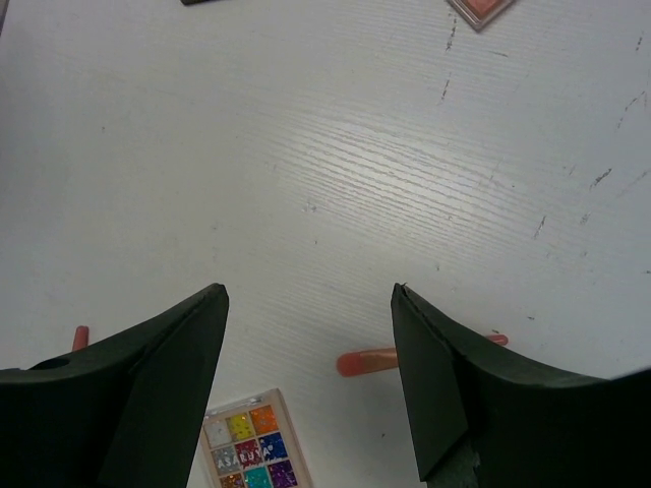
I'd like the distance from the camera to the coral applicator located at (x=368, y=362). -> Looks like 25.9 centimeters.
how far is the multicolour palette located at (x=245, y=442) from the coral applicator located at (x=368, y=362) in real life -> I get 10.6 centimeters.
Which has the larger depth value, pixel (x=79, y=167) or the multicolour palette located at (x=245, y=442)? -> My answer is pixel (x=79, y=167).
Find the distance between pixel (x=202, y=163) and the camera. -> Its depth is about 29.4 centimeters.
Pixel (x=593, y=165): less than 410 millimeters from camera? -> yes
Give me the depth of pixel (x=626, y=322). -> Pixel (x=626, y=322) sits about 22.7 centimeters away.
